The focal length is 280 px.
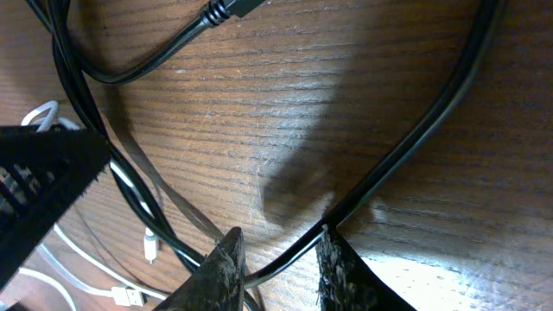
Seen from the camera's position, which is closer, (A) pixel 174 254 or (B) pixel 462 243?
(B) pixel 462 243

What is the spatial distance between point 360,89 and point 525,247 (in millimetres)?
56

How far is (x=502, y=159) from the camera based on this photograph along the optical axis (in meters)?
0.063

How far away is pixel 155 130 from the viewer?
0.380 ft

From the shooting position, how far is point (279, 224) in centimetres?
10.4

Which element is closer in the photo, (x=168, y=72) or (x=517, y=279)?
(x=517, y=279)

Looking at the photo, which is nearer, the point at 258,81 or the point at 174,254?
the point at 258,81

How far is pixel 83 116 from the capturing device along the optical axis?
0.400 ft

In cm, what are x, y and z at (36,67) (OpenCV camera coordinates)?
(-12.0, -4.4, 14.0)

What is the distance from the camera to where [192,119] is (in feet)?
0.340

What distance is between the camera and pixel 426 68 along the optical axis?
0.063m

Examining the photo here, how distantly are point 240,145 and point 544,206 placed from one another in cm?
8.2

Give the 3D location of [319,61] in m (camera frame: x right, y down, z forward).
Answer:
(0.012, -0.024, 0.074)

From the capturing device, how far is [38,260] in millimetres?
276

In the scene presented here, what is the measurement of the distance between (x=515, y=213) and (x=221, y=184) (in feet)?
0.293

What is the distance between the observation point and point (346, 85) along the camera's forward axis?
7.3 cm

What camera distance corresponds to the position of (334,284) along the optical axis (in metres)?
0.078

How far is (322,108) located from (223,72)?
34 millimetres

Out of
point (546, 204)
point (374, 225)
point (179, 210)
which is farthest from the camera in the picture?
point (179, 210)

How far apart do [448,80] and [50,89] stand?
0.174 meters

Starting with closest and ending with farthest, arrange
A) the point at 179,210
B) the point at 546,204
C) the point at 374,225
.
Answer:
the point at 546,204
the point at 374,225
the point at 179,210

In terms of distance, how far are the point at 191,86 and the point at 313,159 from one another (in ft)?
0.162

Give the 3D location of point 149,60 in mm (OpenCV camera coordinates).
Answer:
(-45, -34, 100)
